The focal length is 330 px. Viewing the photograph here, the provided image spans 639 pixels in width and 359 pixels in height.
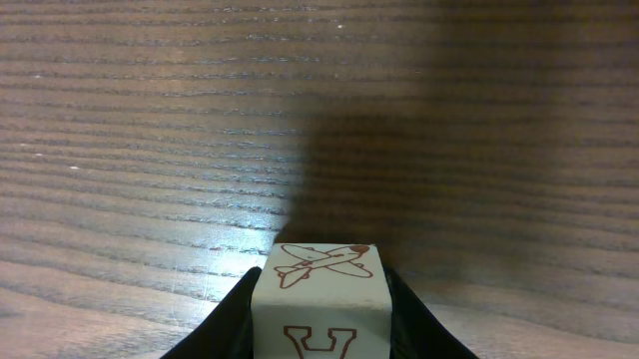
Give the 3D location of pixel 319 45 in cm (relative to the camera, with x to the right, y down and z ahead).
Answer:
(0.1, -3.9, 9.4)

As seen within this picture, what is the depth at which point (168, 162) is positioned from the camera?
0.345ft

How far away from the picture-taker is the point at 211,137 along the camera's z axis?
4.02 inches

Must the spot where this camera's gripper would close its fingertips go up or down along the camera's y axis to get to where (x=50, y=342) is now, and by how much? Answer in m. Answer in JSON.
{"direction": "down", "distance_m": 0.027}

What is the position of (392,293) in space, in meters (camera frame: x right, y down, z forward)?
(0.018, 0.027, 0.076)

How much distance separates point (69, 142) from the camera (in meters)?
0.108

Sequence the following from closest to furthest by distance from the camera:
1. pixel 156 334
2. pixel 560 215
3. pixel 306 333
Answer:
pixel 306 333 < pixel 560 215 < pixel 156 334

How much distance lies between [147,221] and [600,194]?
13.8 centimetres

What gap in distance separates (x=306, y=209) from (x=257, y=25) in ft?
0.188

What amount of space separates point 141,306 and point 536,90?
0.143 metres

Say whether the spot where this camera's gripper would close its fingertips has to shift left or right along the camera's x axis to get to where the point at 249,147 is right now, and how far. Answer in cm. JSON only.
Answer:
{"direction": "left", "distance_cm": 2.1}

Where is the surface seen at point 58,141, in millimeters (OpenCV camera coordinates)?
(-88, -13, 109)

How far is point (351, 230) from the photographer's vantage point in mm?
100

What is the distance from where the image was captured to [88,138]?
10.7 cm

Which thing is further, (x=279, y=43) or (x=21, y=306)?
(x=21, y=306)

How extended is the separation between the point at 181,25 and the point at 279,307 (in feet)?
0.286

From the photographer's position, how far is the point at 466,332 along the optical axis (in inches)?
3.95

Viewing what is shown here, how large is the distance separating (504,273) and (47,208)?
15.3 cm

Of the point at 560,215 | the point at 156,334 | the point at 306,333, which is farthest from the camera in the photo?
the point at 156,334

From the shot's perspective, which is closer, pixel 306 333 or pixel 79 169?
pixel 306 333

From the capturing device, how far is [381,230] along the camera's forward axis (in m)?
0.099

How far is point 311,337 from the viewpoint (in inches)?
2.82

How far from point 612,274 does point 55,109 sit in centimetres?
18.1

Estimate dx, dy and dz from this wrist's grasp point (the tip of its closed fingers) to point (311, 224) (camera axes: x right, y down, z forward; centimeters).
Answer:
(-0.2, -2.0, 0.7)

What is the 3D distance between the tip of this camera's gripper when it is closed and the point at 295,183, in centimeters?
3.4

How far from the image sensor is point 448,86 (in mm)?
91
